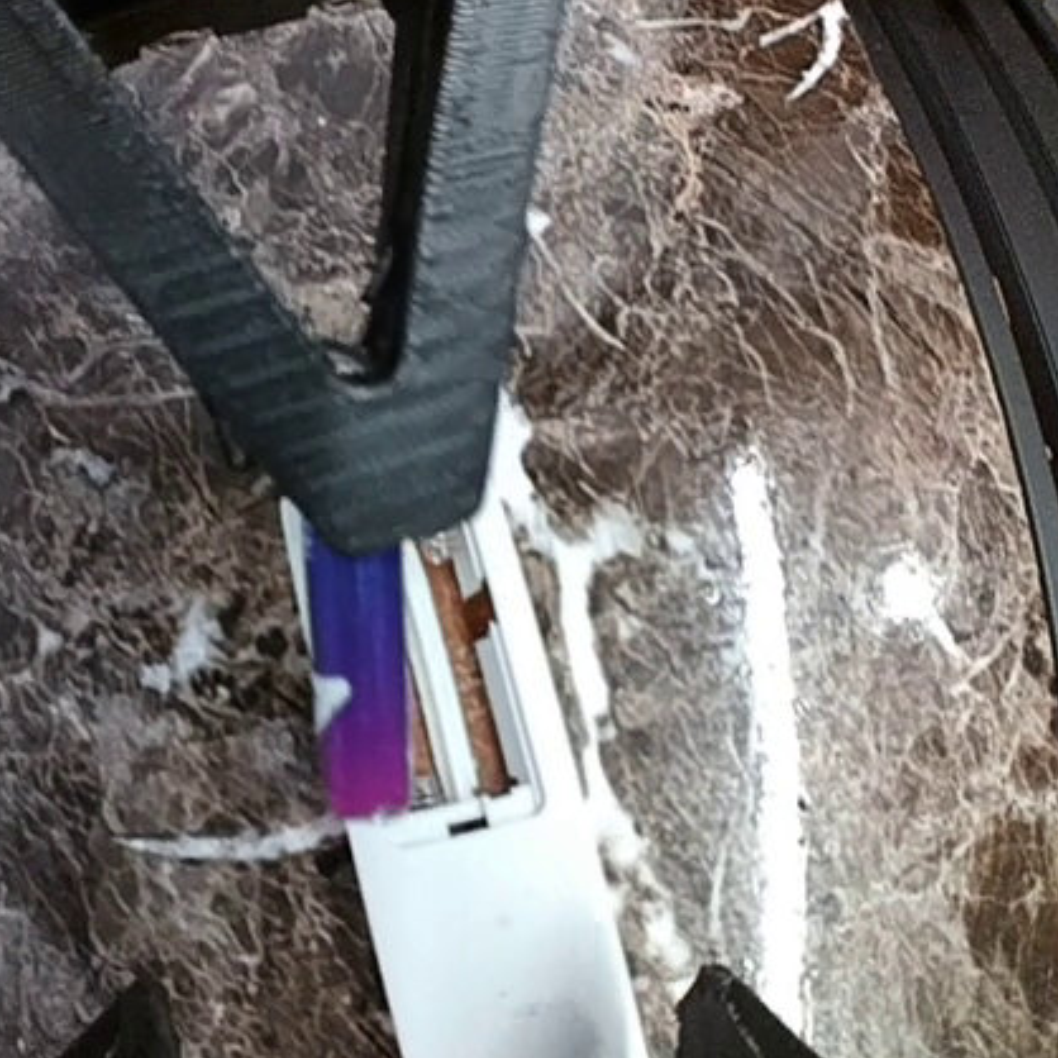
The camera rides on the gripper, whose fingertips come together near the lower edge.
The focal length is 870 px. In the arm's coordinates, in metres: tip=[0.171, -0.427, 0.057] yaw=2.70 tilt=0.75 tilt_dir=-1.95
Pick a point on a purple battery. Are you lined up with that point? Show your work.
Purple battery: at (358, 593)
Where the gripper would land if lowered straight down: (442, 989)
Error right in the picture ≈ -0.005 m
Error up in the picture ≈ 0.045 m
Picture right, in the arm's axes = (cos(yaw), sin(yaw)) = (cos(2.70), sin(2.70)) = (-0.904, 0.427)
Picture up, in the arm's axes = (-sin(yaw), cos(yaw)) = (-0.427, -0.904)
Move = error right · picture right + error up · picture up = -0.005 · (-0.904, 0.427) + 0.045 · (-0.427, -0.904) = (-0.015, -0.043) m
New position = tip + move = (0.171, -0.427) + (-0.015, -0.043) = (0.156, -0.470) m
Distance to move = √((-0.015)² + (-0.043)²) = 0.046 m
Lined up (within 0.02 m)? 0.046 ≥ 0.02, so no
